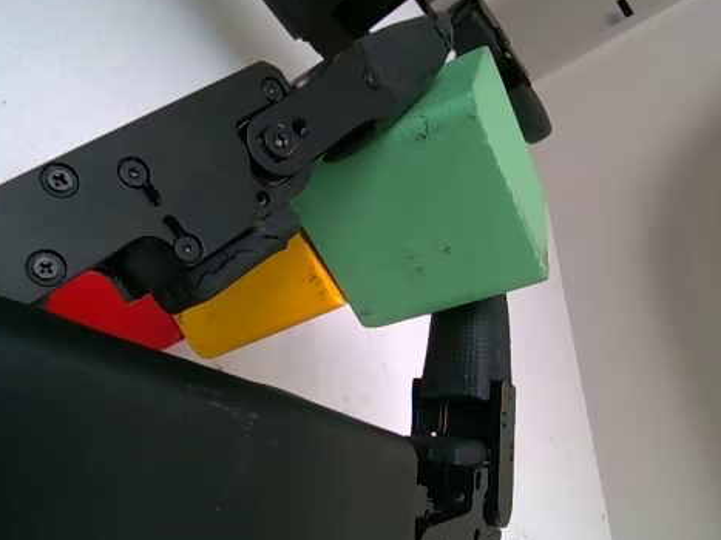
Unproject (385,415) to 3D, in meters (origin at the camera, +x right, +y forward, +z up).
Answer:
(0.015, 0.353, -0.086)

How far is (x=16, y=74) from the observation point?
0.738 feet

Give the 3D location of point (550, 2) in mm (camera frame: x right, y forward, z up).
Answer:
(520, 1671, 732)

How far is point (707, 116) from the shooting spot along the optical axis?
1148mm

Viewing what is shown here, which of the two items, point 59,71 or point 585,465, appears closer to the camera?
point 59,71

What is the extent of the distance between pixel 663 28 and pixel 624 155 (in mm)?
360

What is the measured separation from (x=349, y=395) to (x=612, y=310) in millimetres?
791

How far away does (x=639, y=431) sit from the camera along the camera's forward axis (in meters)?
0.838

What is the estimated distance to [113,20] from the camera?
0.278 metres

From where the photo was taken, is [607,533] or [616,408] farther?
[616,408]

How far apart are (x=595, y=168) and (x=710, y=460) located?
620 mm

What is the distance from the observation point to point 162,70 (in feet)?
0.971

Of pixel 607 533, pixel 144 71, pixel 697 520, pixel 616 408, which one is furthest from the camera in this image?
pixel 616 408

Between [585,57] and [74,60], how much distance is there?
4.456 feet

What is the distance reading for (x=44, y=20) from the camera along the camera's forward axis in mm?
244

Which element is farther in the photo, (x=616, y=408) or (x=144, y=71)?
(x=616, y=408)

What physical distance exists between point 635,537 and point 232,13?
74.4cm

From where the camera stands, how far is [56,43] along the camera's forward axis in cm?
24.6

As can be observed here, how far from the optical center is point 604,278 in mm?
1047

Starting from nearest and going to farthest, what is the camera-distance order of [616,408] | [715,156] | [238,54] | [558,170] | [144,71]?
[144,71] → [238,54] → [616,408] → [715,156] → [558,170]

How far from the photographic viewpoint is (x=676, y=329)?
0.931m

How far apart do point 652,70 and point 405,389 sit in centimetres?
116.9

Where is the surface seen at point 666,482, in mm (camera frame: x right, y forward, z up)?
(399, 775, -277)
